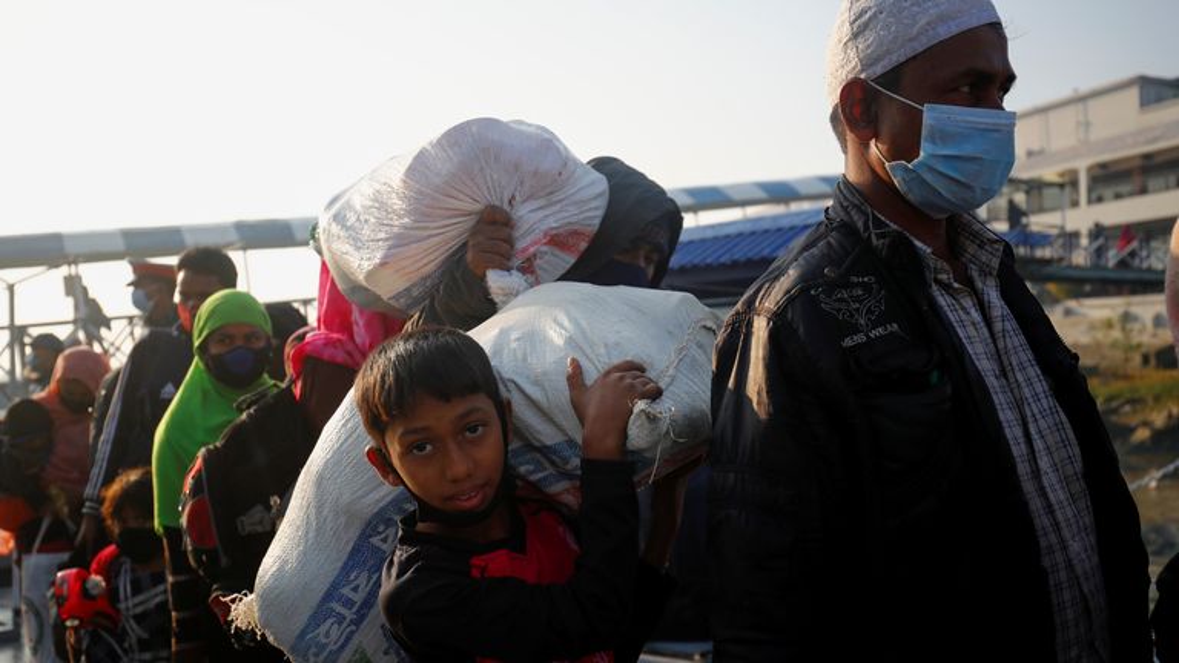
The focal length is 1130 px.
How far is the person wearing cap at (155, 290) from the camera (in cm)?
516.8
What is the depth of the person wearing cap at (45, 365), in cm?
751.2
